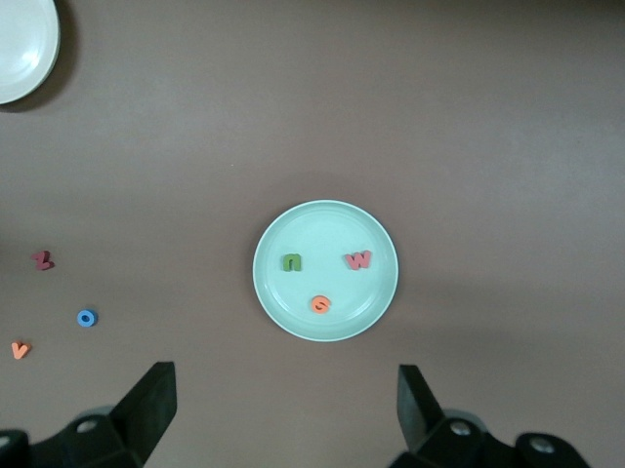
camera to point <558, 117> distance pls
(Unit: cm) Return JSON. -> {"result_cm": 51.1}
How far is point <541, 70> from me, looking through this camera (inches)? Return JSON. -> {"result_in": 19.8}
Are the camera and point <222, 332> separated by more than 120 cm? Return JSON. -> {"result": false}
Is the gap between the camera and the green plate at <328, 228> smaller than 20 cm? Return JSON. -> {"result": false}
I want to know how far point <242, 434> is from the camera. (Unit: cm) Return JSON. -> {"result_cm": 57.4}
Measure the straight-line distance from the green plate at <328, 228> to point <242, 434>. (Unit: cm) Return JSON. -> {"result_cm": 34.3}
